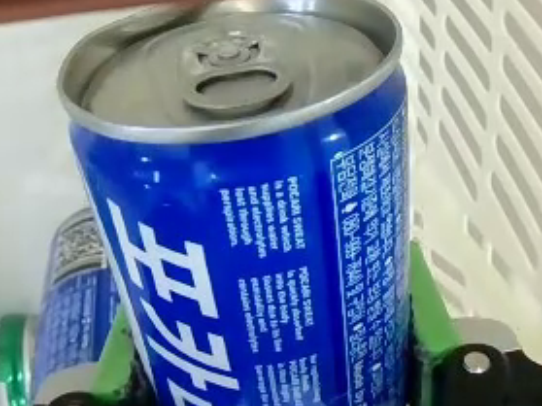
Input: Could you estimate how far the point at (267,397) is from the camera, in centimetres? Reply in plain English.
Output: Along the camera's viewing axis, the point at (267,397) is 11.0 centimetres out.
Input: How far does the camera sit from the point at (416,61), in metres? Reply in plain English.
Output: The z-distance from the camera to the point at (416,61) is 0.241 metres.
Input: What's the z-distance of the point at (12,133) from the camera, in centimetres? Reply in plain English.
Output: The depth of the point at (12,133) is 25.3 centimetres.
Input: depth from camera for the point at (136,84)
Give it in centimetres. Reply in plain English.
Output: The point at (136,84) lies at roughly 10.2 centimetres from the camera.
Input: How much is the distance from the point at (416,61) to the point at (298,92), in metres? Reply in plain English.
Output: Straight-line distance, the point at (416,61) to the point at (298,92): 0.157 metres.
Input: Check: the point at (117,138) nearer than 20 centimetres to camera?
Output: yes
